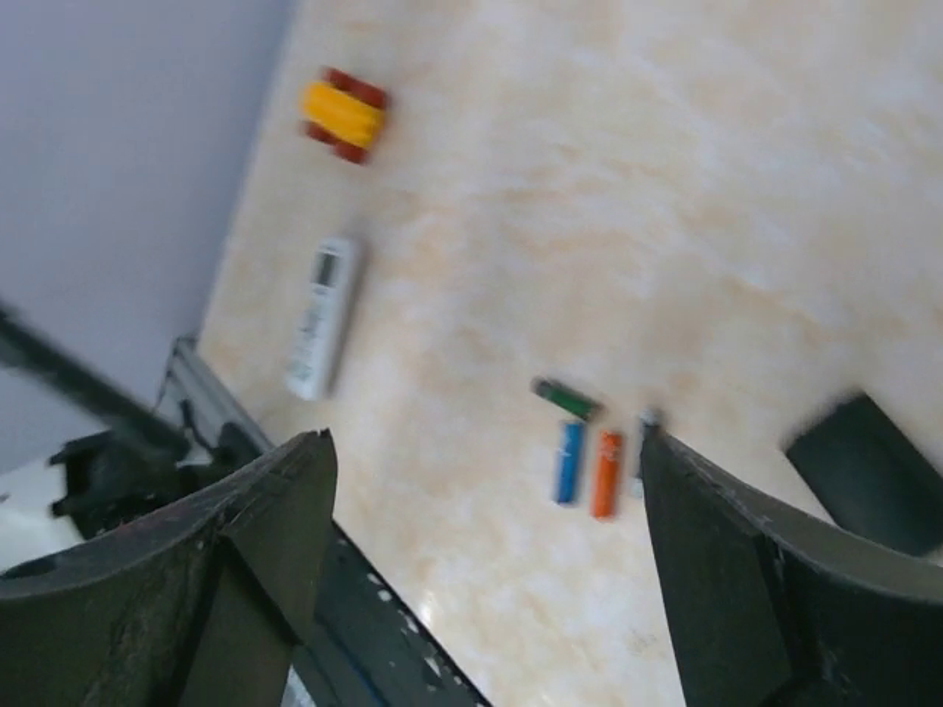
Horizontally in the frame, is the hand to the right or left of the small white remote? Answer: Right.
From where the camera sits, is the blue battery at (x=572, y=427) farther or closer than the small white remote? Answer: Closer.
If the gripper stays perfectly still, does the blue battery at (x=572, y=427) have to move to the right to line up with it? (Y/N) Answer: N.
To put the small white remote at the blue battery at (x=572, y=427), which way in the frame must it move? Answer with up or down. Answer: Down.
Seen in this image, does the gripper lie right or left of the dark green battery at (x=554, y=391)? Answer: Left.
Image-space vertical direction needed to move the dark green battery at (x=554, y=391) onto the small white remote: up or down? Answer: Up.
